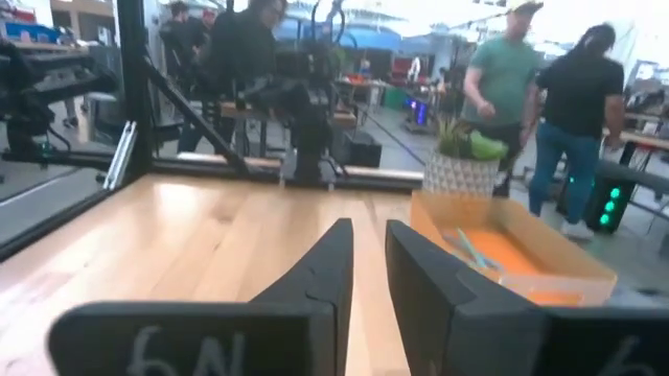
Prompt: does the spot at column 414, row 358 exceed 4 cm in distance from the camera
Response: yes

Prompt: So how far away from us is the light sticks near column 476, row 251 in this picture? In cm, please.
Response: 53.4 cm

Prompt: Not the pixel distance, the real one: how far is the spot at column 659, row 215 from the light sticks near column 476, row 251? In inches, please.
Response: 135.1 in

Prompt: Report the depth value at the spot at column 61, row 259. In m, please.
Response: 0.420 m

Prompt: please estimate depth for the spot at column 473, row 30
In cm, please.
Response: 379.1 cm

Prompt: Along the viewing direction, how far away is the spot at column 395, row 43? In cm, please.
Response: 398.4 cm

